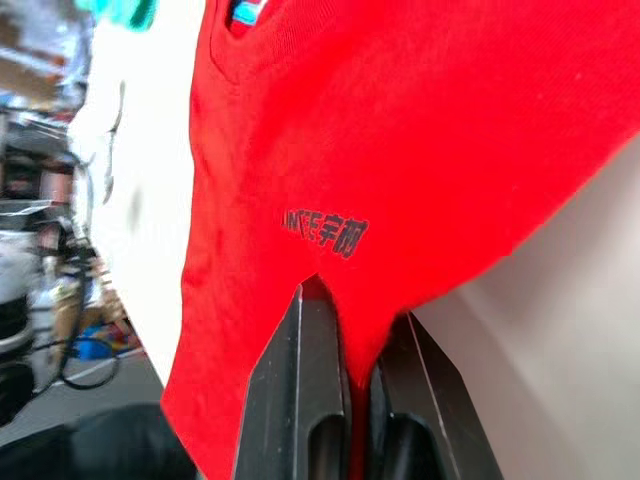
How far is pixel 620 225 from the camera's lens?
0.074 metres

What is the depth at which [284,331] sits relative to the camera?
70 millimetres

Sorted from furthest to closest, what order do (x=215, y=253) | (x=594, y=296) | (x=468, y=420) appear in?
(x=215, y=253), (x=594, y=296), (x=468, y=420)

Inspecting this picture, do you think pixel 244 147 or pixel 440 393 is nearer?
pixel 440 393

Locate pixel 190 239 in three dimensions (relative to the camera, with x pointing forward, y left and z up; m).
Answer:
(0.228, 0.075, -0.002)

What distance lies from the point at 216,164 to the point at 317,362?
14.9cm

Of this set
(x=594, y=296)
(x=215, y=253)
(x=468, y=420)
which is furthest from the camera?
(x=215, y=253)

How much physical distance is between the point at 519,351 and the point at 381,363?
4.7cm

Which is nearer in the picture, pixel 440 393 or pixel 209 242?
pixel 440 393

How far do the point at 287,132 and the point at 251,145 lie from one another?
1.09 inches

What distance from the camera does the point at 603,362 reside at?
0.260 ft

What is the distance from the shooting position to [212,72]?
0.201 meters

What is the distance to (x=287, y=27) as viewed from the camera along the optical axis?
0.127 m

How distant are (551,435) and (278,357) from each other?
0.214 ft

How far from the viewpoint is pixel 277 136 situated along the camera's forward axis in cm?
13.0

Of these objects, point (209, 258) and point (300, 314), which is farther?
point (209, 258)

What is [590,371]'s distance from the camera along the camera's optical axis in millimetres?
81

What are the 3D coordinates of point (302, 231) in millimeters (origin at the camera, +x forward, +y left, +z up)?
(98, 4, 1)

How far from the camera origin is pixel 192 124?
23.0 cm

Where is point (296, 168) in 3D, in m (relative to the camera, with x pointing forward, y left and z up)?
(0.114, 0.007, 0.020)

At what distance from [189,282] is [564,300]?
0.190 m

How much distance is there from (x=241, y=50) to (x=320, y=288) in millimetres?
132

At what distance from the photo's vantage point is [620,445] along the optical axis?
0.077m
